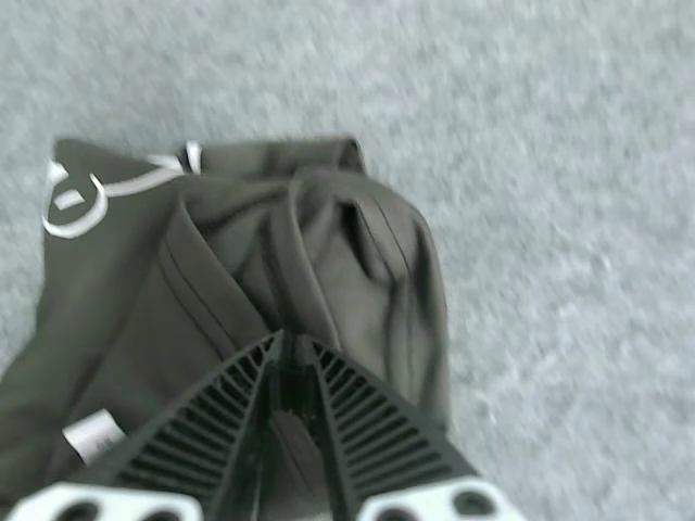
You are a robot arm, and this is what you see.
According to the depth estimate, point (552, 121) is 0.197 m from the camera.
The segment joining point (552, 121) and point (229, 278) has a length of 0.142 m.
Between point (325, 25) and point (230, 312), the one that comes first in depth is point (230, 312).
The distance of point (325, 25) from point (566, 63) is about 0.107 m.
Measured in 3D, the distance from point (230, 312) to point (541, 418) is 0.114 m.
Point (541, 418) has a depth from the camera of 0.174 m.
